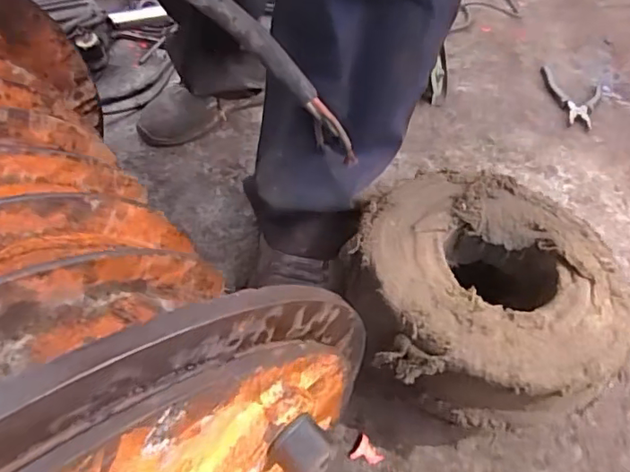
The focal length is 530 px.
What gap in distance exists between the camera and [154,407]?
0.554 feet

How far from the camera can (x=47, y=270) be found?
0.713ft

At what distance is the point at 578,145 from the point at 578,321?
0.540 metres

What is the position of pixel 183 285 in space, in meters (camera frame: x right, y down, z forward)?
(-0.073, 0.026, 0.289)

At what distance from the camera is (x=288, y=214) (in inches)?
24.23

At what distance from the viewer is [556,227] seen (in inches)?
22.50

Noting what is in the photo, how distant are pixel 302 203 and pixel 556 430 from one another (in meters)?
0.347

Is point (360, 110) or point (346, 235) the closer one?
point (360, 110)

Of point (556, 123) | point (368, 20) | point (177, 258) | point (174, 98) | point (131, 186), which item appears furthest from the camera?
point (556, 123)

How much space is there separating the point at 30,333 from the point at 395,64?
37.6 cm

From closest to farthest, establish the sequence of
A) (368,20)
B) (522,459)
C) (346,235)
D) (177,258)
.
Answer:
(177,258), (368,20), (522,459), (346,235)

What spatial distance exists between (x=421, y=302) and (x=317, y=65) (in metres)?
0.228

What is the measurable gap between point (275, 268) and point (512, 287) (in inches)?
9.67

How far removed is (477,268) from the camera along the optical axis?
1.974 feet

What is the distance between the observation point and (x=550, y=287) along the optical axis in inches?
20.91

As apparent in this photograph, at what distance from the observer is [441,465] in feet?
1.790

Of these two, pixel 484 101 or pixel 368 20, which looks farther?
pixel 484 101

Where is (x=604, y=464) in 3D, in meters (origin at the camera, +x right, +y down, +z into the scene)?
(0.284, 0.224, 0.577)

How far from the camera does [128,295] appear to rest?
0.253 m

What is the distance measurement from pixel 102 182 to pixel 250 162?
47.4cm

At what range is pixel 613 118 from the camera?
39.51 inches

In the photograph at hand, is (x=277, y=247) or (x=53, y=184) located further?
(x=277, y=247)

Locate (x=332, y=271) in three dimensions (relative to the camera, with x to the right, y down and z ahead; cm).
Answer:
(1.7, 4.0, 64.1)
